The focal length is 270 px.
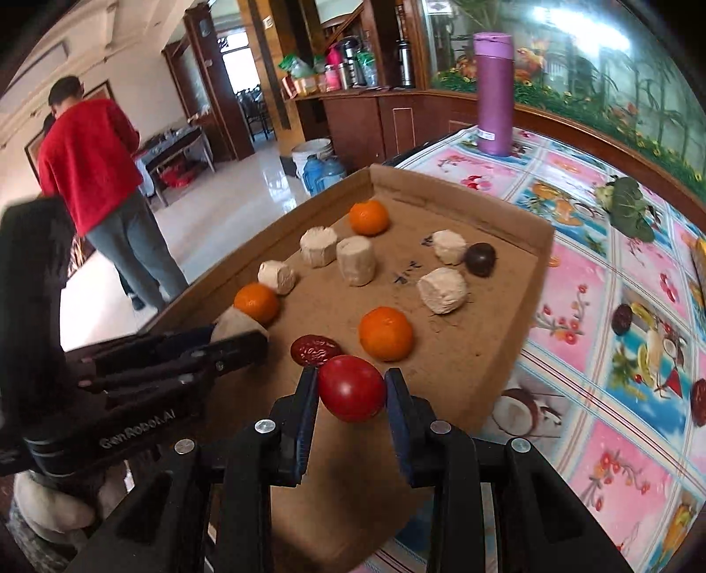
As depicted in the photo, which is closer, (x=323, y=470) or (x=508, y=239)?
(x=323, y=470)

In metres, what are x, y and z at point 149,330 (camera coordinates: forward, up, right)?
(0.169, -0.021, -0.155)

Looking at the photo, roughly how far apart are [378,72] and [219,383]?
1642 millimetres

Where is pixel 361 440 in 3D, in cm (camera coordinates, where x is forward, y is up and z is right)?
(13.4, -7.4, 0.7)

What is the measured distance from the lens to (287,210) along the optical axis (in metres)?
1.825

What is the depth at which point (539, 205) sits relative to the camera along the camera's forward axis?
0.247 m

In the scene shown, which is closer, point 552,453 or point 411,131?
point 552,453

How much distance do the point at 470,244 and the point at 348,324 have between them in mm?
128

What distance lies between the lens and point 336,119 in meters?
1.351

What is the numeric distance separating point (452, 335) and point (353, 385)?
88 mm

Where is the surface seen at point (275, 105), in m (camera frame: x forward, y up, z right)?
(1.678, 1.592, -0.586)

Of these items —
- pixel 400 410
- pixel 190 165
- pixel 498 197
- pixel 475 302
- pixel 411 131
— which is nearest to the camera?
pixel 400 410

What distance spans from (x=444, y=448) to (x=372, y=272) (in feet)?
0.477

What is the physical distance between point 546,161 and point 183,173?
13.772 ft

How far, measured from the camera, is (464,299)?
0.165 meters

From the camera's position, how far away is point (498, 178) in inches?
11.58

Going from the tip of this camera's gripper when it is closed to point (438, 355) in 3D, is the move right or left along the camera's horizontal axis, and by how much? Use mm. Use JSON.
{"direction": "right", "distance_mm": 54}

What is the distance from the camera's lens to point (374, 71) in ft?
3.647

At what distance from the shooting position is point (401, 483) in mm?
116

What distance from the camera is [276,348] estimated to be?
0.181 metres

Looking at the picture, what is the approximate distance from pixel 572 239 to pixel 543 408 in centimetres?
19.1

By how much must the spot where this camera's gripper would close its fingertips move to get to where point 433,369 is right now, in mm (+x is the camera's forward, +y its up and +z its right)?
(24, -3, 50)

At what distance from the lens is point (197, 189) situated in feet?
8.862

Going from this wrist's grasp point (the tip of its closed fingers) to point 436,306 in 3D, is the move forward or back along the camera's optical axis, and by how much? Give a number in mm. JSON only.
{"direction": "forward", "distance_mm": 40}

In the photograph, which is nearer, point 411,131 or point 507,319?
point 507,319

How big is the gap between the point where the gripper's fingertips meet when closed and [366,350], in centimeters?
2.9

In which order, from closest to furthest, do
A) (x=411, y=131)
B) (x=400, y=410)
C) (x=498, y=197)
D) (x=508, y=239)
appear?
(x=400, y=410) → (x=508, y=239) → (x=498, y=197) → (x=411, y=131)
